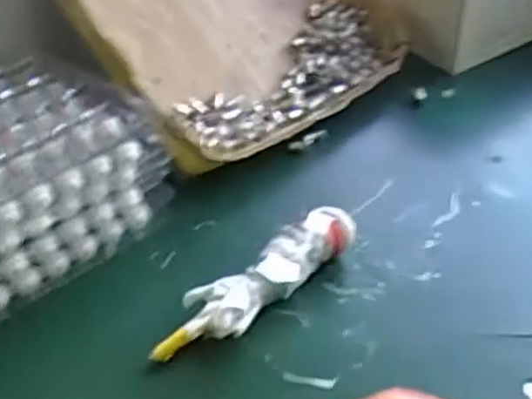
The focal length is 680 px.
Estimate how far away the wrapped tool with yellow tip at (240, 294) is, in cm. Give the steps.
Endpoints: (149, 359), (355, 221)
True size ≈ 15.4 cm
Size in pixels = √((355 − 149)² + (359 − 221)²) = 248 px
Depth = focal length × true size / size in pixels = 680 × 15.4 / 248 = 42.2 cm
